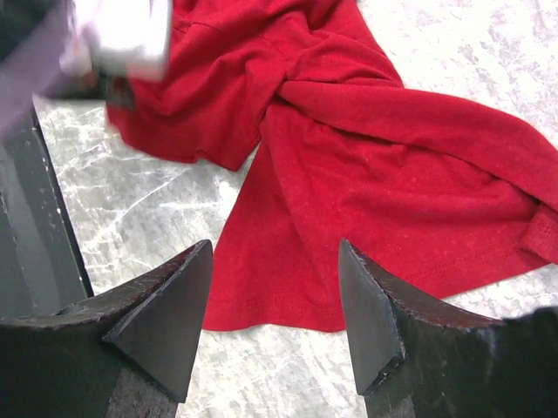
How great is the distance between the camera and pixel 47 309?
14.02 inches

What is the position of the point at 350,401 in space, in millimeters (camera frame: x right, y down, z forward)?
(55, 164, 287)

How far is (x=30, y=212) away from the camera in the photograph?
374 millimetres

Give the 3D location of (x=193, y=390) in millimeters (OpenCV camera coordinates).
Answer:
(-86, 171, 317)

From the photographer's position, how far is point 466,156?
0.923 ft

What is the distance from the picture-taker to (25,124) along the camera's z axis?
39.1cm

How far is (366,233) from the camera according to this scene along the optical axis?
29.2 centimetres

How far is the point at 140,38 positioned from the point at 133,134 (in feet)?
0.59

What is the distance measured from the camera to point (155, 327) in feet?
0.28

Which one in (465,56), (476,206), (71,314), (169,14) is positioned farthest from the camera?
(465,56)

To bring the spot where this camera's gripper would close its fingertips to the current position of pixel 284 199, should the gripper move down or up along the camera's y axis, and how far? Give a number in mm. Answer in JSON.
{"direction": "up", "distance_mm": 25}

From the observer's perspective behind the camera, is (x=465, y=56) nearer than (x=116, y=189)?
Yes

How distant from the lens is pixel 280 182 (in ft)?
0.94

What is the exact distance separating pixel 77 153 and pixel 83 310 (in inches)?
14.14

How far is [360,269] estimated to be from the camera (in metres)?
0.11

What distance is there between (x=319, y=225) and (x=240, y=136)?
11.9cm

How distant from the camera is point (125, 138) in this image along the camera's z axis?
341 mm

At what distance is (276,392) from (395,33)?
0.34m

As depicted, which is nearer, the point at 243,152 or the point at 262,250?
the point at 262,250

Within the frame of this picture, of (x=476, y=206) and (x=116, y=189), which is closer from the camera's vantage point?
(x=476, y=206)

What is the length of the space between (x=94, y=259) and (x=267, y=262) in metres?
0.19

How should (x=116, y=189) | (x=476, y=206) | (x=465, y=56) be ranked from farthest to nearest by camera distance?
(x=116, y=189) → (x=465, y=56) → (x=476, y=206)

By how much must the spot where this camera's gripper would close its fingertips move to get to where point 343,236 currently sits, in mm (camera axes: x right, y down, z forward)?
(52, 5, 134)

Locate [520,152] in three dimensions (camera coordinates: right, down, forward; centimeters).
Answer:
(18.0, -4.2, 26.1)

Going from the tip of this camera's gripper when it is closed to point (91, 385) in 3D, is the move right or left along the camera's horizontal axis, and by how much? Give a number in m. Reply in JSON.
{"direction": "left", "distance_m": 0.030}

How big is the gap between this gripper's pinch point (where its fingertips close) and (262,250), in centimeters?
15.2

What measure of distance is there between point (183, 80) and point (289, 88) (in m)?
0.11
